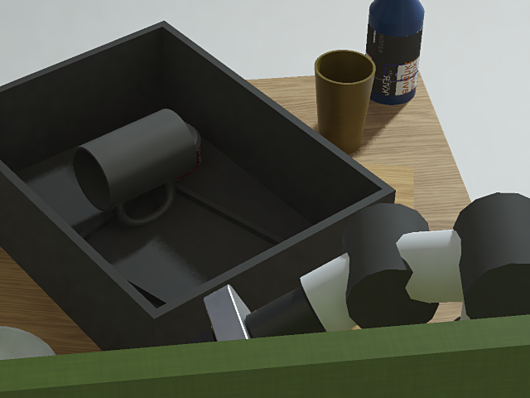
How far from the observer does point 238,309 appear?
3.781 feet

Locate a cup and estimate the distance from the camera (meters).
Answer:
(343,96), 1.542 meters

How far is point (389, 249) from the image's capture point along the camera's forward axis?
1.107 meters

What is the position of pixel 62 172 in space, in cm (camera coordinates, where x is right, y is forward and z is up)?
(-23.5, 156.5, 3.0)

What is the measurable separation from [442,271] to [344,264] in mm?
95

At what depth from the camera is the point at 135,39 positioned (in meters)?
1.576

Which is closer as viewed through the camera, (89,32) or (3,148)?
(3,148)

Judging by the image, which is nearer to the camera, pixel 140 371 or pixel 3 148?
pixel 140 371

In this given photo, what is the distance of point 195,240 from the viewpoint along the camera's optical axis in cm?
147.6

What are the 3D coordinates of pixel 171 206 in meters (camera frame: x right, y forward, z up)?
(-0.105, 1.518, -0.009)

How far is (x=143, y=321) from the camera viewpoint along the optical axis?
1242 mm

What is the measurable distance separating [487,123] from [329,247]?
1.598m

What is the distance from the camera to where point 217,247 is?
1.467m

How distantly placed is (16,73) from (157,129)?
1.597 metres

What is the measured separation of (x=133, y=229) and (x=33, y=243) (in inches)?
5.43

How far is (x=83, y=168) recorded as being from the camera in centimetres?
147.9

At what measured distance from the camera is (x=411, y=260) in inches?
43.02

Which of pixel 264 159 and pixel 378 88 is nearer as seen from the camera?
pixel 264 159
